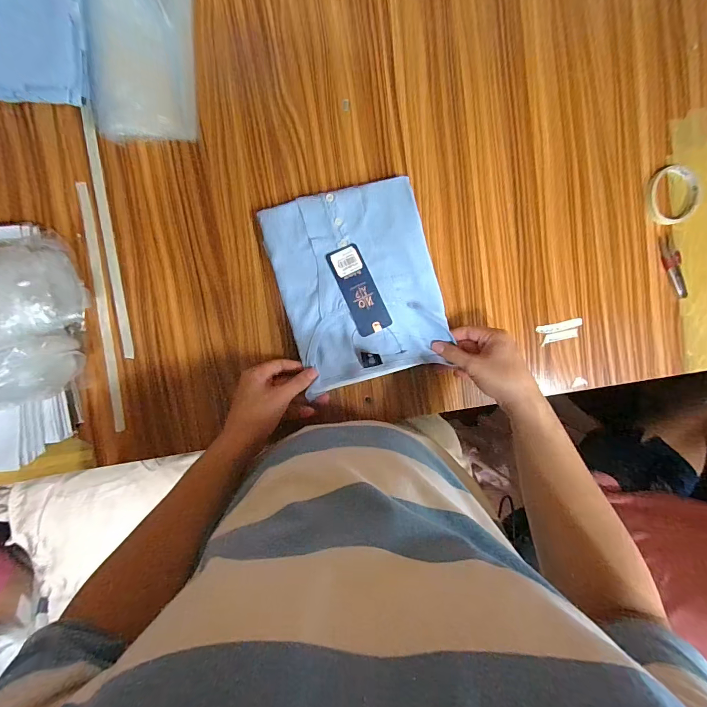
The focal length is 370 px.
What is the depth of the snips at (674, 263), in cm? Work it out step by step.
Edge pixels: (664, 235), (684, 299)
True span ≈ 10.5 cm
Span in the image = √((684 - 664)² + (299 - 235)²) = 67 px
Distance from the camera = focal length · true span / span in the image = 370 · 10.5 / 67 = 58.0 cm
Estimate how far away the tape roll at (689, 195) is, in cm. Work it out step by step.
Edge pixels: (673, 164), (673, 225)
True span ≈ 9.4 cm
Span in the image = 225 - 164 = 61 px
Distance from the camera = focal length · true span / span in the image = 370 · 9.4 / 61 = 57.0 cm
